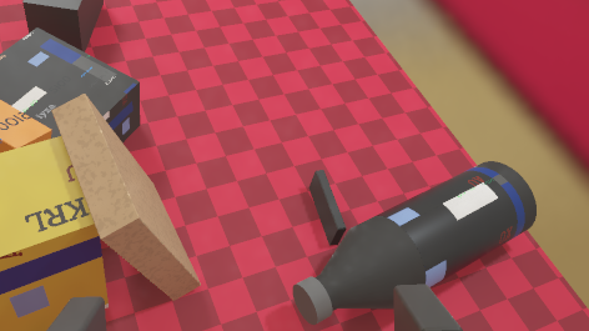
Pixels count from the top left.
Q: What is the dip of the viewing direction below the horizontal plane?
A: about 52°
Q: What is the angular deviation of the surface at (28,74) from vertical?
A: about 90°
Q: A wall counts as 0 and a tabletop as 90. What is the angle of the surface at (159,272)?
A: about 0°
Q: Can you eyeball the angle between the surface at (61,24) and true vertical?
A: about 0°
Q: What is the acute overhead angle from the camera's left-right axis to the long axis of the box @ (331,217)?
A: about 74°
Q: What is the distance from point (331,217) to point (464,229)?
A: about 0.10 m
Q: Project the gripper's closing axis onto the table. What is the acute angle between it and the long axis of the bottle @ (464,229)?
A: about 29°
